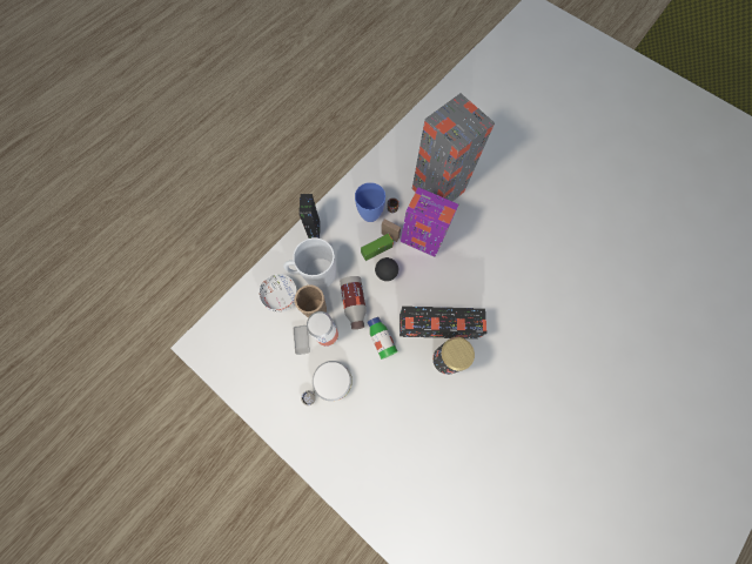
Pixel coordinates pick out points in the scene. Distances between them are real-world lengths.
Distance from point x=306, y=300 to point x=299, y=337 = 3.5 inches
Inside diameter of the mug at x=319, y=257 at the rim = 3.3 inches
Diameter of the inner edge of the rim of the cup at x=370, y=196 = 2.8 inches
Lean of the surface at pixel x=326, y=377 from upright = 90 deg
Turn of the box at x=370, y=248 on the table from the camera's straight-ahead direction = 59 deg
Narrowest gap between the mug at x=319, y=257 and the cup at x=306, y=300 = 0.6 inches
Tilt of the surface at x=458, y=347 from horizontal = 0 deg
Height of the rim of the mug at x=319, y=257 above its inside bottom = 4.2 inches
